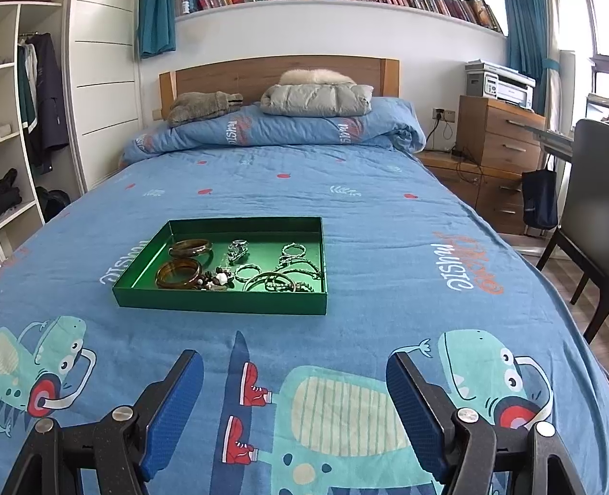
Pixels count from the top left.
Prompt: Looking at this photo, what's the depth of the spot at pixel column 314, row 416 in cm? No need to be exact. Return JSON.
Response: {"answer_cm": 24}

Prompt: i need the depth for the wooden dresser at column 499, row 150
[cm] No need to be exact. Return JSON.
Response: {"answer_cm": 143}

Prompt: 80 cm: is the spot at pixel column 324, row 100 farther than that from the camera? Return JSON.
Response: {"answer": true}

Prompt: whats closer to the camera the spot at pixel column 210, row 475 or the spot at pixel column 418, row 405
Return JSON.
Response: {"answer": "spot at pixel column 418, row 405"}

Prompt: Say whether the spot at pixel column 297, row 310 sits closer to the lens than the spot at pixel column 516, row 189 does. Return JSON.
Response: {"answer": true}

Prompt: How far do you reckon the spot at pixel column 418, row 405 is from the wooden dresser at column 499, row 150 in cm? No need to be exact. Return JSON.
Response: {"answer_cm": 188}

Prompt: what depth is the spot at pixel column 441, row 264 at
[cm] No need to be exact. Return JSON.
Response: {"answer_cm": 46}

